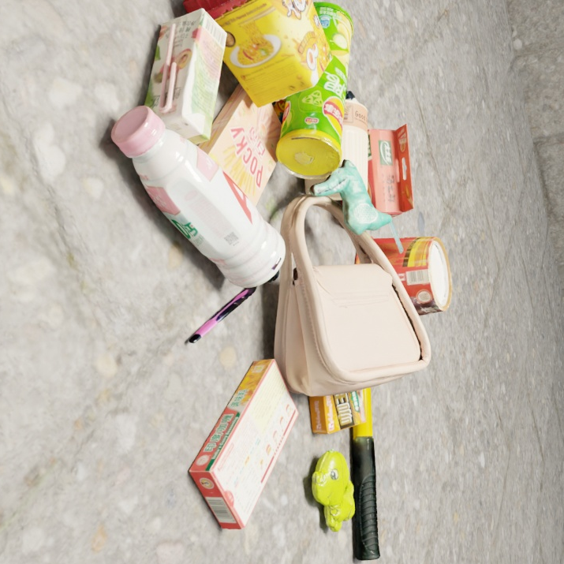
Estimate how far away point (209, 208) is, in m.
0.611
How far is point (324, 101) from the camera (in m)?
0.794
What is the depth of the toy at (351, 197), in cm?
84.2
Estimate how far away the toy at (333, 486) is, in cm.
85.8
